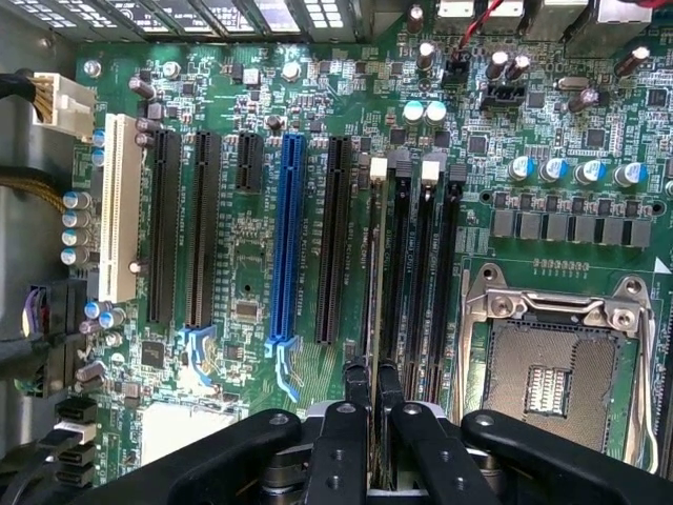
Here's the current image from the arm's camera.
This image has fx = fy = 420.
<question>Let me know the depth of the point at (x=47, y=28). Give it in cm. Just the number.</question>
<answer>19.0</answer>
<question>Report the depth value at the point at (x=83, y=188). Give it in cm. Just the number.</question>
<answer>20.6</answer>
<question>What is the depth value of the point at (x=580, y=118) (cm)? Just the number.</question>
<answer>16.8</answer>
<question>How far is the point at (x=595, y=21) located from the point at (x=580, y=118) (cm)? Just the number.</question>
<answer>3.8</answer>
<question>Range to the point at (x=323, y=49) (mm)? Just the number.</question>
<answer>184</answer>
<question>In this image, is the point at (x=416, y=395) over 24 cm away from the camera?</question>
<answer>No.</answer>
